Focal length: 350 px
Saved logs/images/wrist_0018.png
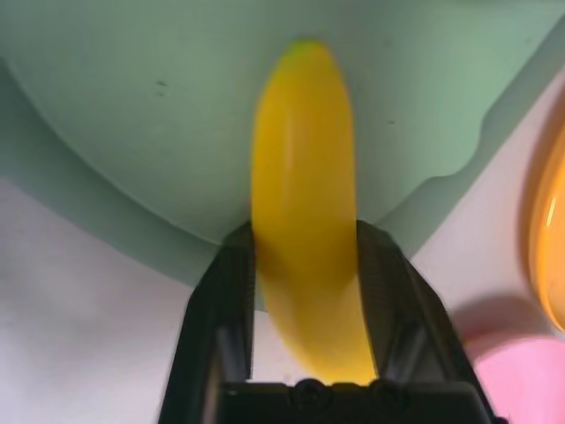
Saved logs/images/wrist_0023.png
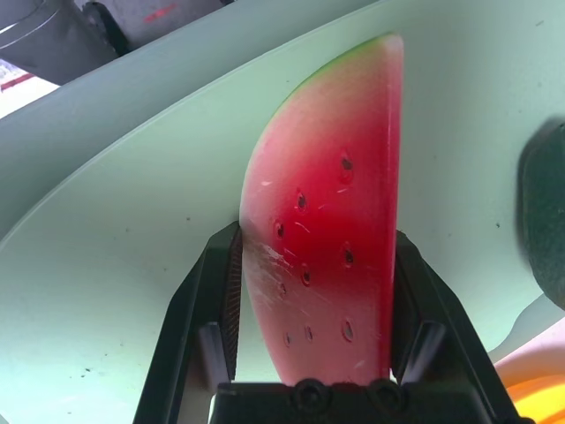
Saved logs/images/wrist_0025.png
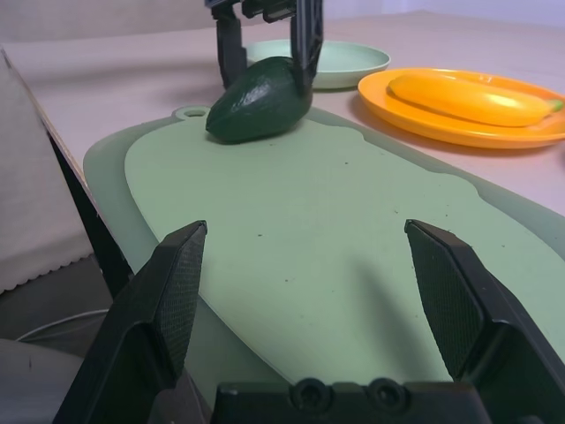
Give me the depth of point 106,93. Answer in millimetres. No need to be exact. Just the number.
373
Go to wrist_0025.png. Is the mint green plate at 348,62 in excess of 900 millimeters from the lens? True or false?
False
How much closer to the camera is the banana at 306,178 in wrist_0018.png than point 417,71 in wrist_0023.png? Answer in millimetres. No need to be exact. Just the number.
24
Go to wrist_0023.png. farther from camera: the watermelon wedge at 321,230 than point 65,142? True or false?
False
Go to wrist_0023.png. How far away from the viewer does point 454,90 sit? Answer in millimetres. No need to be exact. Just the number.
138
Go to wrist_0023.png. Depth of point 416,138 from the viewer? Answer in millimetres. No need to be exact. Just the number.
141
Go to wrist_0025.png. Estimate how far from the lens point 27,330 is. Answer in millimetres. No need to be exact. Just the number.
935
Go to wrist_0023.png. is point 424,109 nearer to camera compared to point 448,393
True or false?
False
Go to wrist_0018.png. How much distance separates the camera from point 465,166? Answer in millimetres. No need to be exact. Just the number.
165
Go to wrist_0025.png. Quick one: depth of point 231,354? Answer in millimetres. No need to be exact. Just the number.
134
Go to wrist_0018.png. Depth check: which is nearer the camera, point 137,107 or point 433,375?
point 433,375
